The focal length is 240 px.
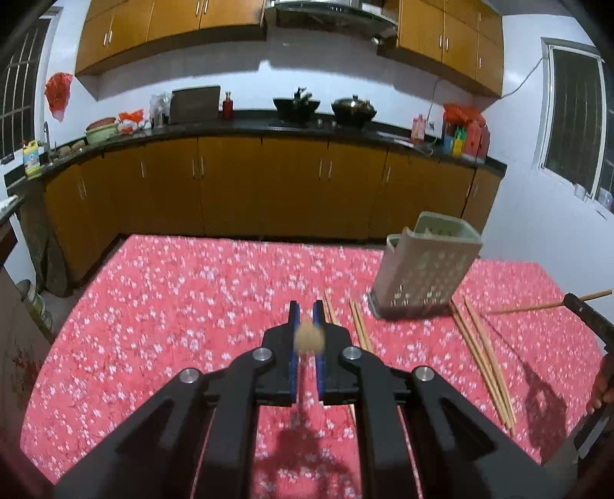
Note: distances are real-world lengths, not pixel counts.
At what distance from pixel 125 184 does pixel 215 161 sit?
2.305ft

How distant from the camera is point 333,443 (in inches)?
6.87

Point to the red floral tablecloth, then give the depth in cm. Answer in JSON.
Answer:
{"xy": [173, 292], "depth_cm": 31.8}

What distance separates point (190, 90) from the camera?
1.372 m

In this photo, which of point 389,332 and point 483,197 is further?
point 483,197

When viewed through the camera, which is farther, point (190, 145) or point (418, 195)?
point (418, 195)

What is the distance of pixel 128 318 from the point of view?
25.8 centimetres

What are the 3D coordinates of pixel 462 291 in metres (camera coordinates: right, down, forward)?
(0.312, 0.082, 0.390)

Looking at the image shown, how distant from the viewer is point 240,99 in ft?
4.987

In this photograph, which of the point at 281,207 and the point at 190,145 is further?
the point at 281,207

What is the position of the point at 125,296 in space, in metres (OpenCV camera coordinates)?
(-0.287, 0.073, 0.288)

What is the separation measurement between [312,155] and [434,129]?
53.79 inches

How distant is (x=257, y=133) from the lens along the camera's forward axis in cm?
119.6

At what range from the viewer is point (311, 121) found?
1455 mm

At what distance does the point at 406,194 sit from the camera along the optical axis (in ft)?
4.900

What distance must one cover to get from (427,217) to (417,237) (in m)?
0.083

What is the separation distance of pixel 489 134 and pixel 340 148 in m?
1.540

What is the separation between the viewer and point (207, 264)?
1.257 feet
